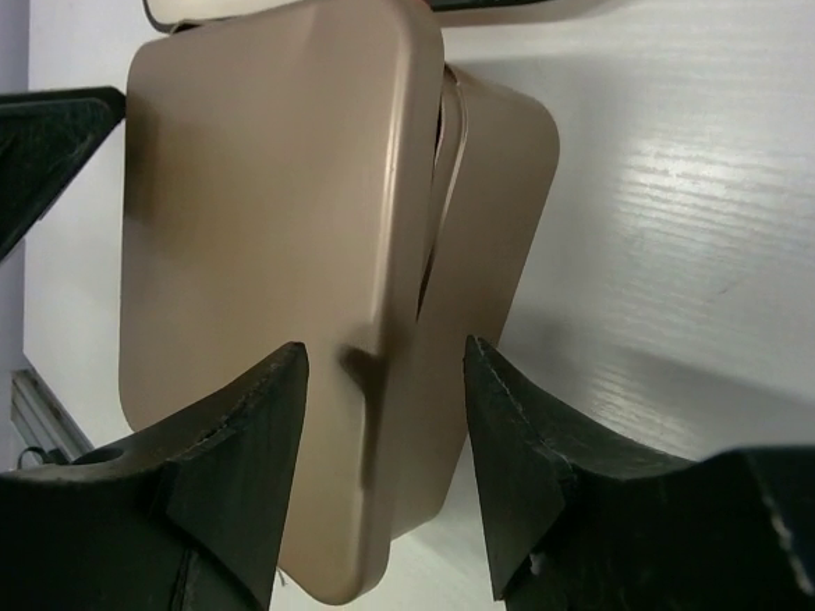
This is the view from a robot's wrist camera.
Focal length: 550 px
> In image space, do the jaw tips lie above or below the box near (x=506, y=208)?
below
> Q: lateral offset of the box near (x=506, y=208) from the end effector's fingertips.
3.8 centimetres to the right
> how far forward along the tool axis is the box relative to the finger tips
4.8 centimetres
